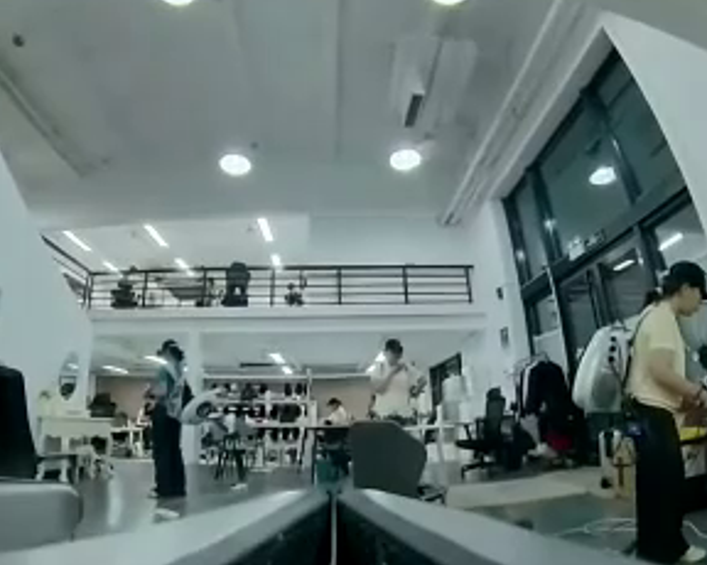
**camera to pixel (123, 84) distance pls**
515.8 cm

